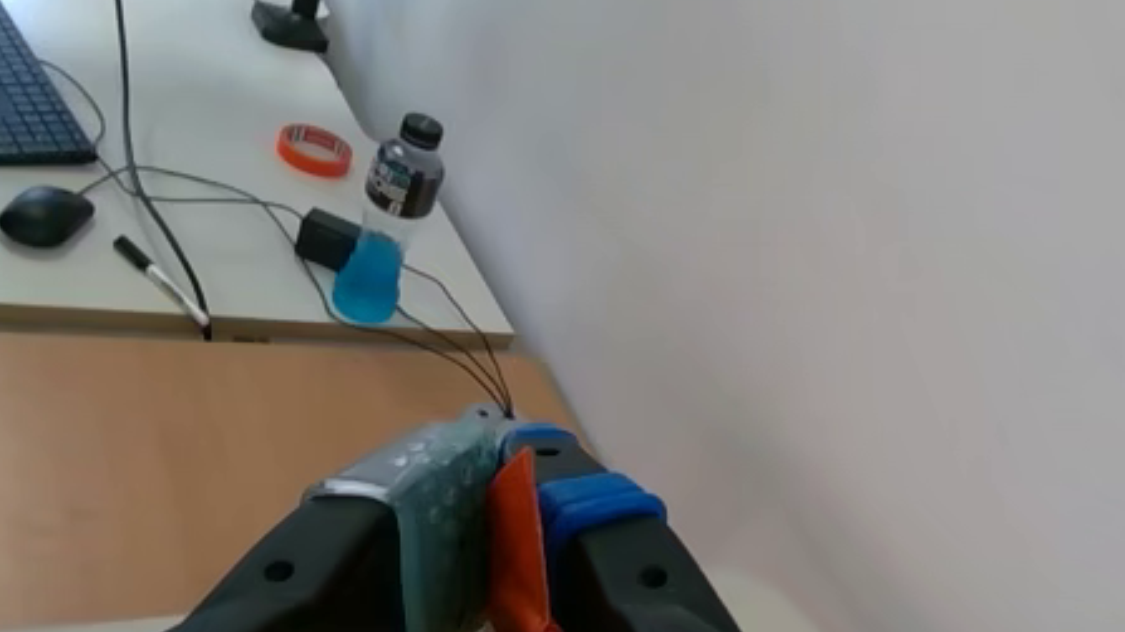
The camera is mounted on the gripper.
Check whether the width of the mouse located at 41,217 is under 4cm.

nope

